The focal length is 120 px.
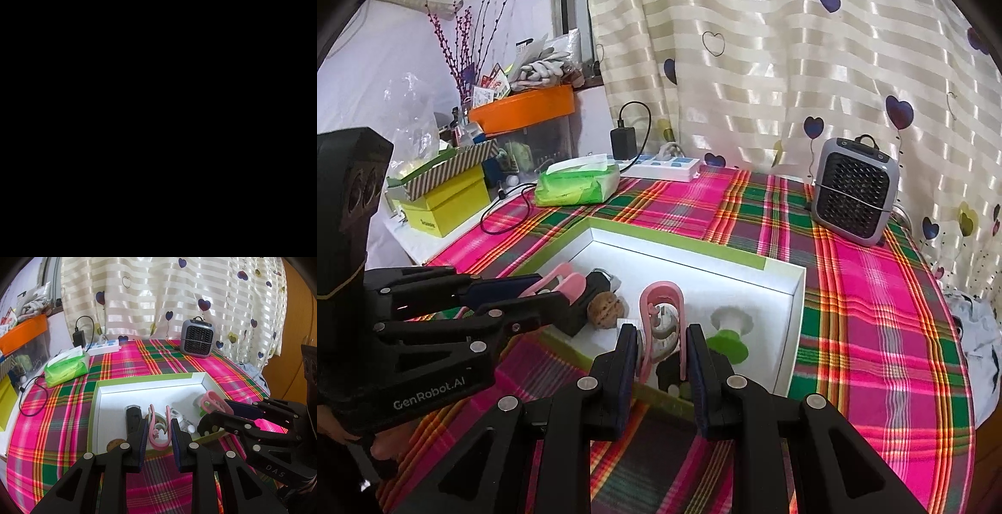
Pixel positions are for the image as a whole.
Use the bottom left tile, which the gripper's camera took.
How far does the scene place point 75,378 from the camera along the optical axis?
274 mm

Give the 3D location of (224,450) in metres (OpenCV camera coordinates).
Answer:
(0.111, 0.099, 0.164)

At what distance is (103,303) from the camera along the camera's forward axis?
348 millimetres

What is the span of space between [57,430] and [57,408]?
2.26 inches

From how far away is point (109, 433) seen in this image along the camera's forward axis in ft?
0.572

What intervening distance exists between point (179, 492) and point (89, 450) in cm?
12.8

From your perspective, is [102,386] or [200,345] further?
[200,345]

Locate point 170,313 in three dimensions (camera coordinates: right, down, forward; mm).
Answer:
(51, -331, 445)

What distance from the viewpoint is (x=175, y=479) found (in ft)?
0.433

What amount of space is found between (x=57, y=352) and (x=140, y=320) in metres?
0.417

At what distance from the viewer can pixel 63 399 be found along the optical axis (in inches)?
8.44

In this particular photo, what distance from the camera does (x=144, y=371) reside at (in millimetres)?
318

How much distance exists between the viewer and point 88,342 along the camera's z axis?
0.430m

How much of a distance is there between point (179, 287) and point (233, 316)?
363 millimetres

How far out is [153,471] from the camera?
0.452 feet

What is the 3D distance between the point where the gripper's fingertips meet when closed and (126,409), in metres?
0.080

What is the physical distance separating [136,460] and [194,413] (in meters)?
0.174

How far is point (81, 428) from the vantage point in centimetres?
17.4

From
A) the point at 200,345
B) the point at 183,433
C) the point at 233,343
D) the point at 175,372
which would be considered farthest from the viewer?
the point at 233,343

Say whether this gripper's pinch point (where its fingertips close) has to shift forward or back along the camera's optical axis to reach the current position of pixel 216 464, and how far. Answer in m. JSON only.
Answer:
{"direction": "back", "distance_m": 0.069}

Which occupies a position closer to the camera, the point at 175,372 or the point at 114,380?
the point at 114,380

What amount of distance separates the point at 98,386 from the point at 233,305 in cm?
72.7

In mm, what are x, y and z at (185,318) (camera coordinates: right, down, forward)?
(128, -337, 485)

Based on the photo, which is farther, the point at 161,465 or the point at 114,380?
the point at 114,380

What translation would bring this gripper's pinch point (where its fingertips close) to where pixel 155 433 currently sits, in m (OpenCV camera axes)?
(-0.002, 0.005, -0.021)

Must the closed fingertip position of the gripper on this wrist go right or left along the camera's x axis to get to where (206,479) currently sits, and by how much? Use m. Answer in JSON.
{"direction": "right", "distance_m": 0.025}

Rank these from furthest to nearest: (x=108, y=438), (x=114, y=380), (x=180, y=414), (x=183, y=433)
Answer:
(x=114, y=380)
(x=180, y=414)
(x=108, y=438)
(x=183, y=433)
